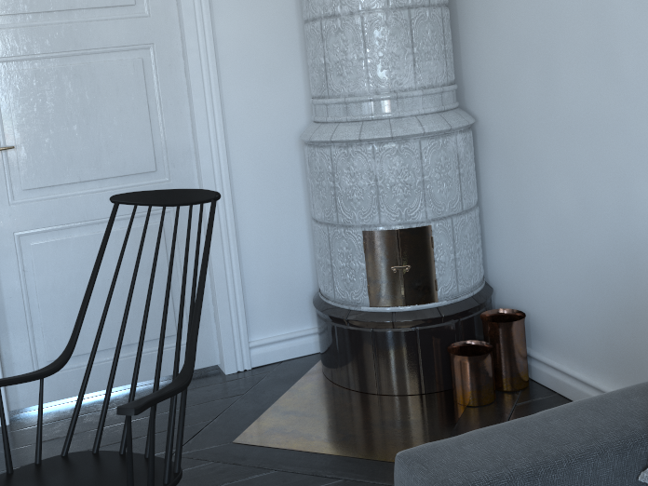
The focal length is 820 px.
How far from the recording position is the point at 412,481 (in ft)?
5.80

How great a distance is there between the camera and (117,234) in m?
3.51

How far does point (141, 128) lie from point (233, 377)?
46.1 inches

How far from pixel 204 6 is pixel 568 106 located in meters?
1.56

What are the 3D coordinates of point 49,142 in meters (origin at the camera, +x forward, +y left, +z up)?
(3.34, 1.14, 0.41)

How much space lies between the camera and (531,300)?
3.30 meters

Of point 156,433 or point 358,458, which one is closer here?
point 358,458

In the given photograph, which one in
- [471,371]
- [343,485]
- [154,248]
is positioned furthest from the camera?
[154,248]

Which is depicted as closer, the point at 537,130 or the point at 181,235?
the point at 537,130

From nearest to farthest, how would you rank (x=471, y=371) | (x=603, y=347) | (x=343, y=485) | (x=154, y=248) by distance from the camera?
(x=343, y=485)
(x=603, y=347)
(x=471, y=371)
(x=154, y=248)

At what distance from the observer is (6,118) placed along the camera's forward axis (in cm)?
327

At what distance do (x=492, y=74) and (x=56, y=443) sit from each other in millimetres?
2220

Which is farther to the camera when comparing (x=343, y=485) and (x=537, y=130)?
(x=537, y=130)

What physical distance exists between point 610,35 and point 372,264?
4.02 ft

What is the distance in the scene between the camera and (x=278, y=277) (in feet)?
12.4

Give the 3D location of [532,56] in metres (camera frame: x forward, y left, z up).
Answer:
(2.99, -0.76, 0.68)

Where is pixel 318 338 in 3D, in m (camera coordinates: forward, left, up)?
(3.64, 0.02, -0.41)

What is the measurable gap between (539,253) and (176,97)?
1639 mm

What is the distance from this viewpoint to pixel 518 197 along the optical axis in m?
3.25

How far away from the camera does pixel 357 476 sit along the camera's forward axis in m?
2.75

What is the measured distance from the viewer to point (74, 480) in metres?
2.10

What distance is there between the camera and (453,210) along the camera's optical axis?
10.7ft

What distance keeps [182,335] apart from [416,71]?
157 centimetres
